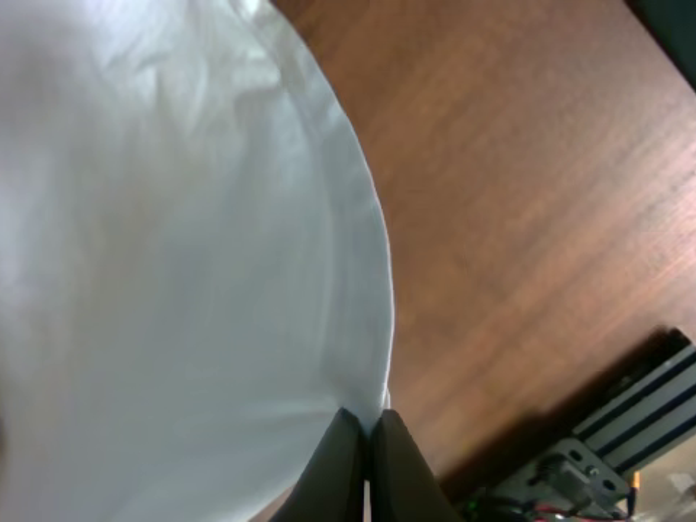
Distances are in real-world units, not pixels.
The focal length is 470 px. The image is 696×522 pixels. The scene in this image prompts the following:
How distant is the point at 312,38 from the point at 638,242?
25.5cm

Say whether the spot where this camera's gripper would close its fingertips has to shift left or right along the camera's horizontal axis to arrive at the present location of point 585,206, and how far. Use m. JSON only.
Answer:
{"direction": "right", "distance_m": 0.154}

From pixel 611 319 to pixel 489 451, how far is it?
14.4 centimetres

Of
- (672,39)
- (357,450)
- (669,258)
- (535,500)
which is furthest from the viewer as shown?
(535,500)

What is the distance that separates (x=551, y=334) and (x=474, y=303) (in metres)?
0.06

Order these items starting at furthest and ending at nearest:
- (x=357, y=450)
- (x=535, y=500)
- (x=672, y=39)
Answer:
(x=535, y=500), (x=672, y=39), (x=357, y=450)

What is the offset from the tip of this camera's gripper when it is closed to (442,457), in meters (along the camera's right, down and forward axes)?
(0.076, 0.128, 0.292)

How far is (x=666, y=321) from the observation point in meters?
0.32

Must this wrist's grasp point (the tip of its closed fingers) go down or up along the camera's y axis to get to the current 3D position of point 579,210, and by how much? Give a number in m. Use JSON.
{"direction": "up", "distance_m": 0.068}

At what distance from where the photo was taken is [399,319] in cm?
35.5

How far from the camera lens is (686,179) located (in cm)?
28.8

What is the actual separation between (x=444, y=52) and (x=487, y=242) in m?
0.13

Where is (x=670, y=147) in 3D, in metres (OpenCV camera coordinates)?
(0.202, -0.071, 0.285)

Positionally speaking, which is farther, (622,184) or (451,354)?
(451,354)

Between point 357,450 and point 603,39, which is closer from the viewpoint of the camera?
point 357,450

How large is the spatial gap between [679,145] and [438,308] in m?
0.19

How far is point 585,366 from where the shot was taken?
0.34 m

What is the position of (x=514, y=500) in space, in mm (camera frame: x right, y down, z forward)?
(125, 180, 347)

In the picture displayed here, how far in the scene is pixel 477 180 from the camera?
0.31 metres

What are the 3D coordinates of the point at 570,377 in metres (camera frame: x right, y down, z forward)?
(0.167, 0.087, 0.344)

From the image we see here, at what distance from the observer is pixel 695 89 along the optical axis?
27.2 cm

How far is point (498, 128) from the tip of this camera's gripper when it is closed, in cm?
25.6

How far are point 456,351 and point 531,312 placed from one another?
0.206ft

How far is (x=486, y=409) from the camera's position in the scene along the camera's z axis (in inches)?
14.40

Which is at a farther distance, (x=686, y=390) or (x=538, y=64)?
(x=686, y=390)

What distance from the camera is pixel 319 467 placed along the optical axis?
0.07m

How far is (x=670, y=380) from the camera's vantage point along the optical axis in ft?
1.02
